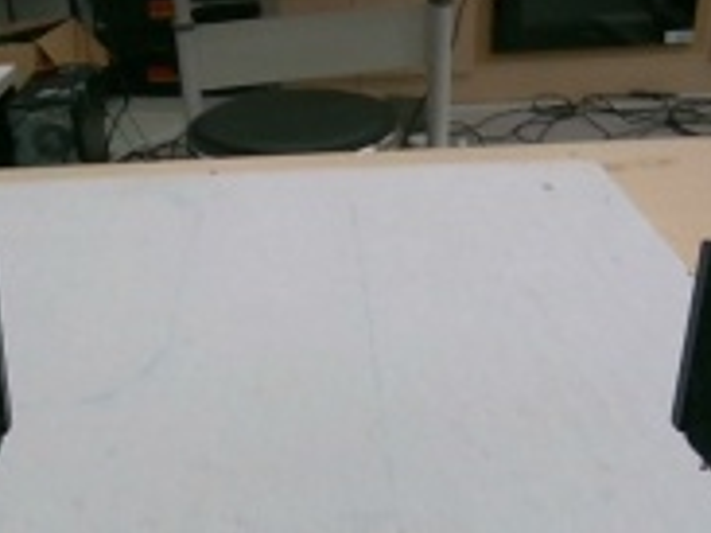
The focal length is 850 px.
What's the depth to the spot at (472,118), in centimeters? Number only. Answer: 264.5
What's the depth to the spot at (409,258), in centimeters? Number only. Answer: 35.0
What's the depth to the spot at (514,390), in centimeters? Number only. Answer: 27.0
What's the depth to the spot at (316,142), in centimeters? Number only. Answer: 118.0
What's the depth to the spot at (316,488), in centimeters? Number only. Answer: 23.2
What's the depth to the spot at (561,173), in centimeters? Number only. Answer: 42.8
